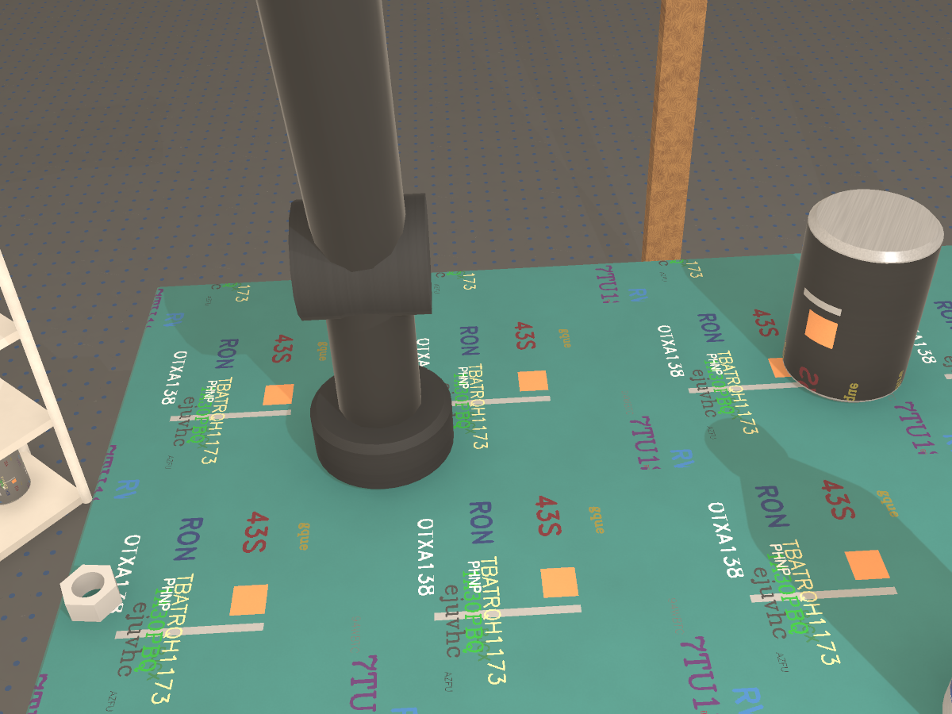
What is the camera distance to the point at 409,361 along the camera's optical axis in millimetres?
593

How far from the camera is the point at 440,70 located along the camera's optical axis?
112.81 inches

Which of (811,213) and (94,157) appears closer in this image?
(811,213)

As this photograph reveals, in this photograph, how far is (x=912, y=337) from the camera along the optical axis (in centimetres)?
64.3

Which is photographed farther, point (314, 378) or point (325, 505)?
point (314, 378)

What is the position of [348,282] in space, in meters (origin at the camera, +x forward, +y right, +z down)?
(0.538, -0.063, -0.037)

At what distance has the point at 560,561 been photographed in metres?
0.58

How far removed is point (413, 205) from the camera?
54.4 centimetres

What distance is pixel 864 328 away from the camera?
2.046ft

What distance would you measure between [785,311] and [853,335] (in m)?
0.11

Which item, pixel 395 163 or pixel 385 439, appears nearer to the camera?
pixel 395 163

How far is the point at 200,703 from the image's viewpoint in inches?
20.35

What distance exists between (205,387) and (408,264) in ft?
0.73

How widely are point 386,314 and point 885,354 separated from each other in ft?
0.97

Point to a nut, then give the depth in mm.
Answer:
[86, 584], 567 mm

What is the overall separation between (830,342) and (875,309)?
1.37 inches

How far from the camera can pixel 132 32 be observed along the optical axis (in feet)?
10.24

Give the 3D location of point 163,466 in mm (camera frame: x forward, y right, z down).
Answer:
(640, -183, 64)
